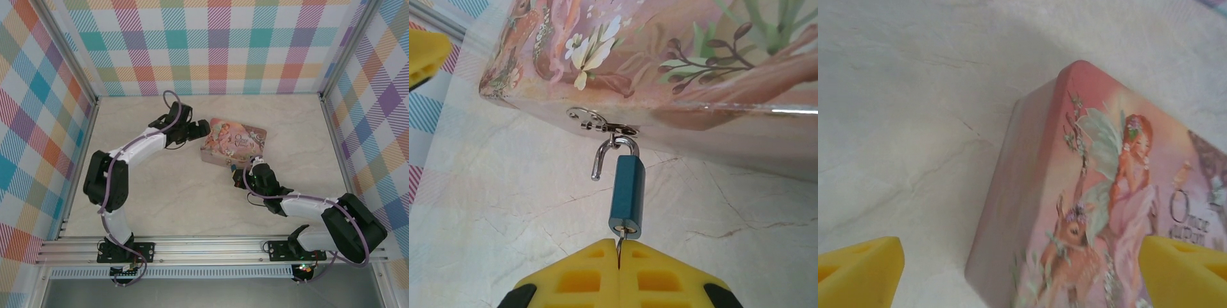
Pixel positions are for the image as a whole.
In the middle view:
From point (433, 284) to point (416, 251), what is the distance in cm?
12.4

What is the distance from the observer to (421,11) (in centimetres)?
66.6

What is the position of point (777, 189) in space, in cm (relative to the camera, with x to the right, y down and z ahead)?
(7.9, 1.7, 12.6)

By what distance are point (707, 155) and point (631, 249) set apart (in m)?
0.075

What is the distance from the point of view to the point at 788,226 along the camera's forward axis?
120 millimetres

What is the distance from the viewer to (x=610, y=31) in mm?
109

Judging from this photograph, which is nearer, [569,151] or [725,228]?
[725,228]

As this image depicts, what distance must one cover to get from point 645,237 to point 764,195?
7.3cm

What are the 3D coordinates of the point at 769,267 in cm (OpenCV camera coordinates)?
(7.1, 5.2, 12.0)

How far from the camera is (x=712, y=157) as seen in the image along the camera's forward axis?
0.139 meters

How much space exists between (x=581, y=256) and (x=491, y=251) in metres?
0.257

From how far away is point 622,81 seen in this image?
9.7cm

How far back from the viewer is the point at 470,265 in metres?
0.314

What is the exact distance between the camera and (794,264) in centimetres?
11.4

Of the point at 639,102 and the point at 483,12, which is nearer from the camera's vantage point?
the point at 639,102

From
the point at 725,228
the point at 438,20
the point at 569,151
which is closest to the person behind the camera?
the point at 725,228

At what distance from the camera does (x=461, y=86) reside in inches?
22.49
